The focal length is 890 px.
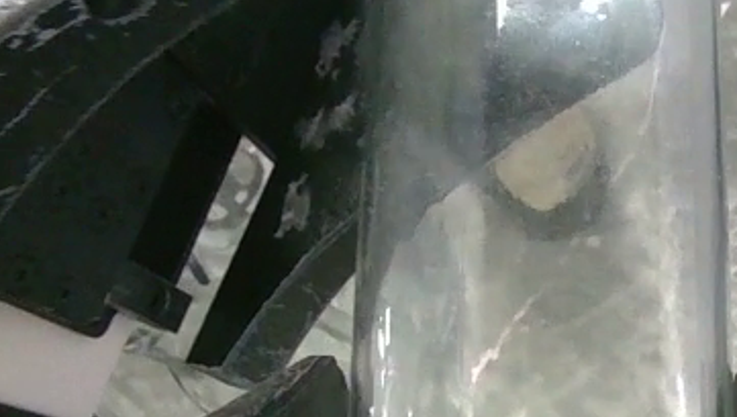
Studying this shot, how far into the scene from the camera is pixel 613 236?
126 mm

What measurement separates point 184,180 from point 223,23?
34mm

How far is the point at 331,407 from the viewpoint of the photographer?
14.4 cm

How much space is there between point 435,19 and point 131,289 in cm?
8.5

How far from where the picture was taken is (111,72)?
13.4cm

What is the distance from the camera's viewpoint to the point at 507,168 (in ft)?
0.429

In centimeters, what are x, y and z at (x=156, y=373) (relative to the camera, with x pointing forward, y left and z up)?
(60.3, 13.1, -10.6)

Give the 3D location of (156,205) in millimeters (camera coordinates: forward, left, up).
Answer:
(195, 41, 0)

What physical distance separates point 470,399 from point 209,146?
0.318 feet

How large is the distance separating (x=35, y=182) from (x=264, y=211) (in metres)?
0.053

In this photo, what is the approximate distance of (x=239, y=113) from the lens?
0.194 m

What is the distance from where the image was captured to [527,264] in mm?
126

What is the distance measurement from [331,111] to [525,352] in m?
0.096

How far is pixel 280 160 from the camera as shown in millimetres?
204

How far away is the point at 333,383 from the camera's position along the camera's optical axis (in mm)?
146

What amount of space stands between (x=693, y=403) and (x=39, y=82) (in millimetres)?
98

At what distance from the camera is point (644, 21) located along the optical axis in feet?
0.435

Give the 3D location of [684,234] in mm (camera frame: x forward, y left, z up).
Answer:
(125, -46, -4)
